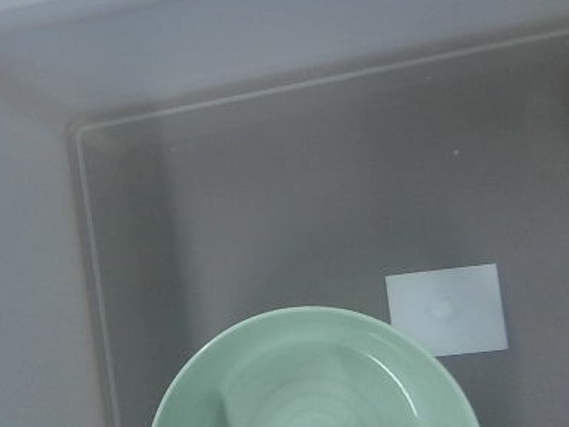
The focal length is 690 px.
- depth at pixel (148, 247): 30 cm
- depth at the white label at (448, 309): 28 cm
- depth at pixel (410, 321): 29 cm
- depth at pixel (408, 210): 29 cm
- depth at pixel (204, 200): 30 cm
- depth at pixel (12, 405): 24 cm
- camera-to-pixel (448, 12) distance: 27 cm
